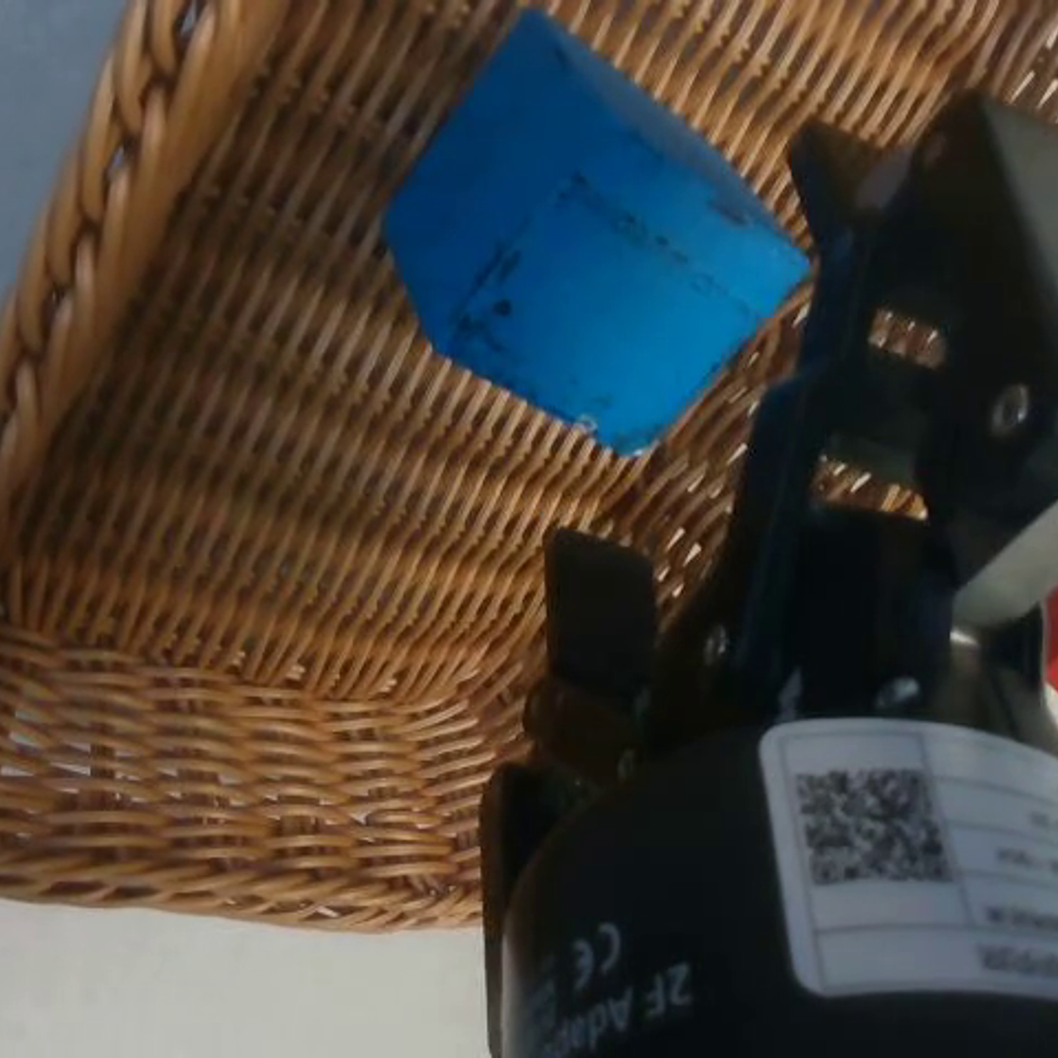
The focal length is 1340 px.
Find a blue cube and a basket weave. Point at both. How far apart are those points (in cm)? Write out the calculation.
Blue cube: pixel (589, 267), depth ≈ 22.8 cm
Basket weave: pixel (173, 576), depth ≈ 31.0 cm
Gap in the image plane ≈ 10.8 cm
Depth gap = 31.0 − 22.8 = 8.2 cm
Total distance = √(gap in the image plane² + depth gap²) = √(10.8² + 8.2²) = 13.6 cm
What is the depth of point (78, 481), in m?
0.290
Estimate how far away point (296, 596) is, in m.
0.324
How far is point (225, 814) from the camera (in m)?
0.318
